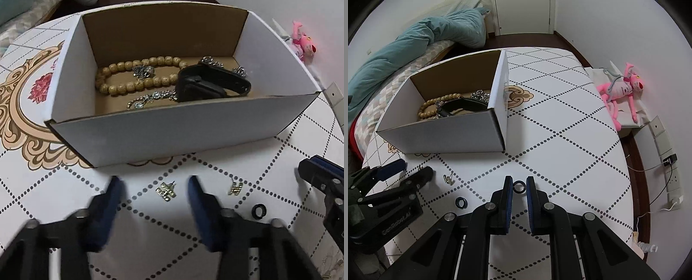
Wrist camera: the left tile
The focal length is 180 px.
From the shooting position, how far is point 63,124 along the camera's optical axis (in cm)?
6.8

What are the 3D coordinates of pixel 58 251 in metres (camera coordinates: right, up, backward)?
(-0.086, -0.090, -0.095)

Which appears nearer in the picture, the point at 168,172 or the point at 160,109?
the point at 160,109

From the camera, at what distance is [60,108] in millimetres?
75

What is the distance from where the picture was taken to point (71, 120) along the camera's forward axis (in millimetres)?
68

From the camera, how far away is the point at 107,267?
0.318 feet

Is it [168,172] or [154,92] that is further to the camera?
[154,92]

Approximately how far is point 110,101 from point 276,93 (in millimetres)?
160

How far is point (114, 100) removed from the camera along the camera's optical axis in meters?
0.155

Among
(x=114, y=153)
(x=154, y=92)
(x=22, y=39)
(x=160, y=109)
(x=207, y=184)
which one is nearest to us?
(x=160, y=109)

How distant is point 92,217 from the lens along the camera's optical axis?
2.84 inches

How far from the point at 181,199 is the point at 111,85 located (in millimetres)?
125

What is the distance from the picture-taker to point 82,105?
0.111 metres

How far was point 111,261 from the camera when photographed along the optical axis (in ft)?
0.327

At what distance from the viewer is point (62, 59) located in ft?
0.268

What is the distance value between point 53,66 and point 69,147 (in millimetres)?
160

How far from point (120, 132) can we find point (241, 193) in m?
0.105

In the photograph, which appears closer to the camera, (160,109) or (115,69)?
(160,109)

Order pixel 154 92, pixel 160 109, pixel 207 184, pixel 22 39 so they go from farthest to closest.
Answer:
pixel 22 39 > pixel 154 92 > pixel 207 184 > pixel 160 109

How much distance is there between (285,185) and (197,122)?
11.7 centimetres

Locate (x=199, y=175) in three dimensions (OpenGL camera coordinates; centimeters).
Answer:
(2.2, -2.8, -13.4)

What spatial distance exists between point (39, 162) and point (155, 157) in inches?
4.20

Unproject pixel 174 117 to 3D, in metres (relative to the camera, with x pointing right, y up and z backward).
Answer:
(0.001, 0.011, -0.083)
